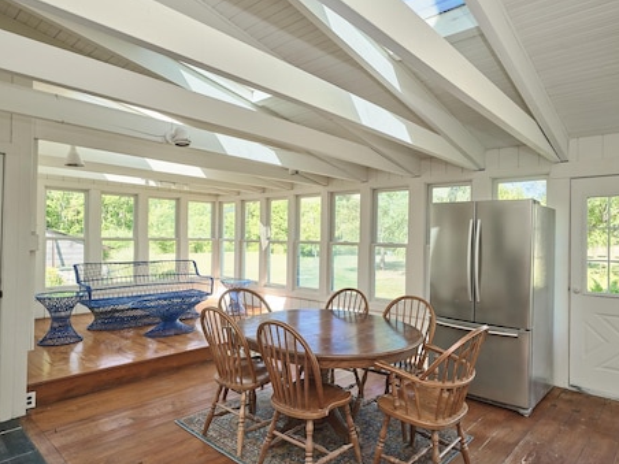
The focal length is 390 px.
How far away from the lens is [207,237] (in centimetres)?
774

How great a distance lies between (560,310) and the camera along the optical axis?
3.43 meters

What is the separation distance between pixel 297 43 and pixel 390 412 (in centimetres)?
262

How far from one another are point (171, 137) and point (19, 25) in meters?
1.35

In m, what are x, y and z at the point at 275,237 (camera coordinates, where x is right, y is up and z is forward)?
(-0.52, -0.11, 6.54)

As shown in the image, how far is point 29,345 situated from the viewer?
3.15m

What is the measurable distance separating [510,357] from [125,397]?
3.28m

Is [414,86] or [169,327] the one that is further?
[169,327]

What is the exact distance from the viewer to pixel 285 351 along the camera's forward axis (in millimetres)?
2146

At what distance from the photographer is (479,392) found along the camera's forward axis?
3147 millimetres

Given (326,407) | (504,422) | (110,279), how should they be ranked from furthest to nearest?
(110,279), (504,422), (326,407)

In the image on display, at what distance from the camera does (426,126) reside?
3.57 m

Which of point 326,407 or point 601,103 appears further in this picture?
point 601,103

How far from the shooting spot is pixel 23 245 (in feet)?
10.3

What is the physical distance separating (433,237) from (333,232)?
2155 mm

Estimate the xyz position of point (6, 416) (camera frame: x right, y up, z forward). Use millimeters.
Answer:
(-2218, -1377, 3035)

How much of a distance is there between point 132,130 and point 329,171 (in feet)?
7.00

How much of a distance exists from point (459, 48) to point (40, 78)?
2.45 meters

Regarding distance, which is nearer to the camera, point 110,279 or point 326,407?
point 326,407

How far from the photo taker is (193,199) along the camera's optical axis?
24.7ft

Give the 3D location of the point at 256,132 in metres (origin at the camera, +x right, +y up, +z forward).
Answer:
(-0.37, 0.73, 3.00)

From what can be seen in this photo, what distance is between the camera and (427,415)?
80.7 inches

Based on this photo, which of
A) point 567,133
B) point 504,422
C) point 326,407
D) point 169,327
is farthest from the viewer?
point 169,327
